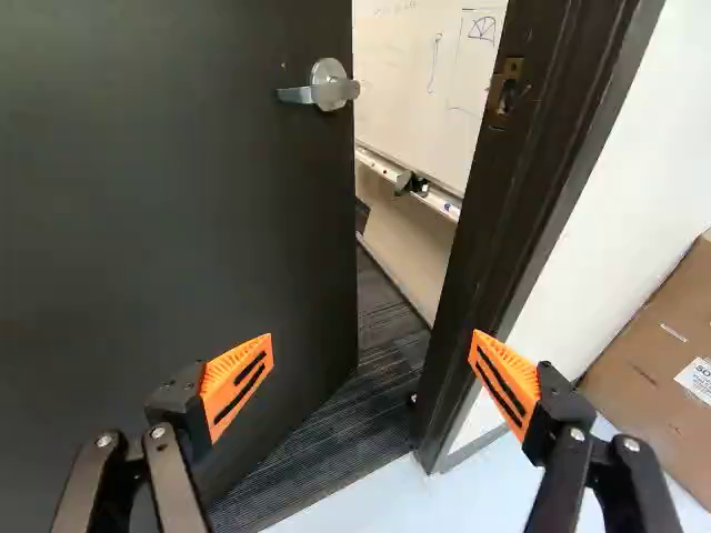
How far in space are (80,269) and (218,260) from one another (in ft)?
0.600

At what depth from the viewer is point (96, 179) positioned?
33.4 cm

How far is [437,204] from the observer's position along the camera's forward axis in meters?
0.884

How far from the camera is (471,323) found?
0.468 meters

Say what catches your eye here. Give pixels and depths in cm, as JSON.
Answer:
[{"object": "lever handle", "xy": [323, 84], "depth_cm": 43.9}]

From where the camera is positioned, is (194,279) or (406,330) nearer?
(194,279)

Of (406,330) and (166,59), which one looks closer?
(166,59)

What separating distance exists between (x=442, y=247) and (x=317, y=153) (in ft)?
2.523

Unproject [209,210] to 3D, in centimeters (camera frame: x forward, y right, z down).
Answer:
(44.9, -26.5, -11.5)

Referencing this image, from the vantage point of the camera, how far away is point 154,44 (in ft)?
1.049

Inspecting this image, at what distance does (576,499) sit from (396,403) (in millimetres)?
1041

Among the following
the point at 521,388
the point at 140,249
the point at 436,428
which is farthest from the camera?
the point at 436,428

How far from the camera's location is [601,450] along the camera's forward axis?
0.329ft

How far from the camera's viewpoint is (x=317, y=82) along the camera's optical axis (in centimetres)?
47.5

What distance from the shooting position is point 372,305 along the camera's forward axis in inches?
57.18

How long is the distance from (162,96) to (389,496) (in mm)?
1076

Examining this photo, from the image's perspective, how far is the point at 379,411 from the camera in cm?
100.7

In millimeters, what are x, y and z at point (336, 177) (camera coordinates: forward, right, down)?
(616, -68, -235)
